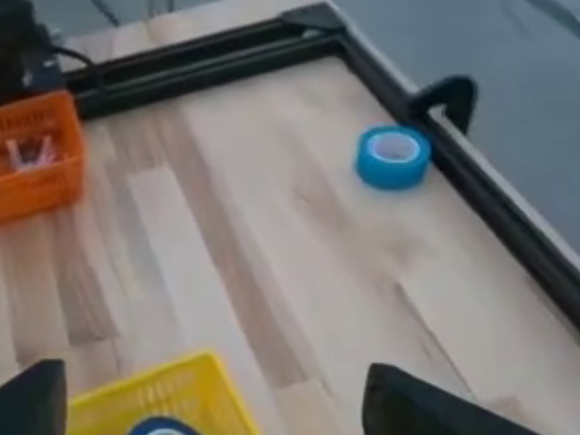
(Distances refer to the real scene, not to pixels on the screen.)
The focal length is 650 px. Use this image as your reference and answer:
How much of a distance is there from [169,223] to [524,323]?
29.5 centimetres

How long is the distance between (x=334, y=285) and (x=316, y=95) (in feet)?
0.845

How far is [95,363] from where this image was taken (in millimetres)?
474

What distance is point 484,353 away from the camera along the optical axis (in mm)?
497

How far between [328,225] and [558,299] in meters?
0.183

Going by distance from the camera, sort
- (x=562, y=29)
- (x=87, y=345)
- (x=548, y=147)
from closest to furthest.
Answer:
(x=87, y=345), (x=548, y=147), (x=562, y=29)

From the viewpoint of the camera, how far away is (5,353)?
477 millimetres

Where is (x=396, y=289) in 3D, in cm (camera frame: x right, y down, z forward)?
(8.0, 5.8, 53.6)

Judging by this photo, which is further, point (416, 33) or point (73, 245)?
point (416, 33)

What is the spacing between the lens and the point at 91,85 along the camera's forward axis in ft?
2.317

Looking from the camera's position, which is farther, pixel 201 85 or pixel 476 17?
pixel 476 17

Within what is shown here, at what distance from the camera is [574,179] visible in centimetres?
190.3

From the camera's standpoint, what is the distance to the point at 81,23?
2.513 meters

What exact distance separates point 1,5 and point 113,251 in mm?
248

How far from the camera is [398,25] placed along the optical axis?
247.8 centimetres

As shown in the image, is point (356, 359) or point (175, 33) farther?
point (175, 33)

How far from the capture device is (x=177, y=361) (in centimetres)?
41.3

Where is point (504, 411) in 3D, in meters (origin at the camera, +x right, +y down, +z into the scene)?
(0.141, 0.132, 0.465)

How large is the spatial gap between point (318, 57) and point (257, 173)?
0.202 metres

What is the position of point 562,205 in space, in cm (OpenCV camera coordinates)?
(67.4, -2.3, 183.3)

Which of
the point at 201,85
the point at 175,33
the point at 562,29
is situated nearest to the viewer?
the point at 201,85

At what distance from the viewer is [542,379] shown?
484 mm

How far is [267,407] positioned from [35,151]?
35.7 centimetres
